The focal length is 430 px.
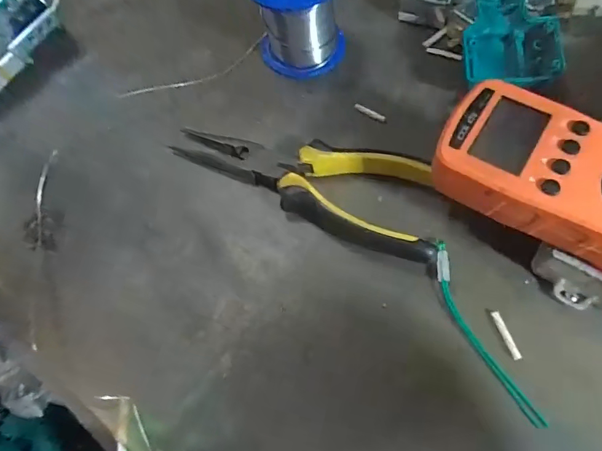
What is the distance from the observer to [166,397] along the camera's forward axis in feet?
0.795

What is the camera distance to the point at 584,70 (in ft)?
0.967

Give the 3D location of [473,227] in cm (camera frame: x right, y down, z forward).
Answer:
(10.8, 0.1, 26.1)

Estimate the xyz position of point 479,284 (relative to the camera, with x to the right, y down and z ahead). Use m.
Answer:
(0.106, 0.035, 0.246)

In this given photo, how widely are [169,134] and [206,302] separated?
127mm

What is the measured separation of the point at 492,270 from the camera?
250mm

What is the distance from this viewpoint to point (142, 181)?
297 millimetres

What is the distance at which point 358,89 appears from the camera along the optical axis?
0.314 metres

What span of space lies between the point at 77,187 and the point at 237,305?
137mm

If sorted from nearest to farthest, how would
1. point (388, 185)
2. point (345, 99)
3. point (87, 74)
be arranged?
point (388, 185)
point (345, 99)
point (87, 74)

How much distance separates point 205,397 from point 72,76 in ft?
0.865

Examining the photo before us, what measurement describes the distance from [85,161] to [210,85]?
0.333ft

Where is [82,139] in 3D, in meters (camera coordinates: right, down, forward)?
(-0.151, -0.060, 0.315)

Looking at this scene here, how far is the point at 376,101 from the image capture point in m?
0.307

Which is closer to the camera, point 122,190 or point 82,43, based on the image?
point 122,190

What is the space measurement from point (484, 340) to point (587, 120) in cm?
12.8

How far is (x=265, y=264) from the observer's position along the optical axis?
266 millimetres

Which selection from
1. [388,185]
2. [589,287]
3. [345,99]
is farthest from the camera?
[345,99]

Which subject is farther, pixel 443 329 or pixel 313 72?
pixel 313 72

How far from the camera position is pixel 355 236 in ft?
0.882

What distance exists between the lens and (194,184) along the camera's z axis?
295 millimetres

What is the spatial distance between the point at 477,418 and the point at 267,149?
0.206 metres
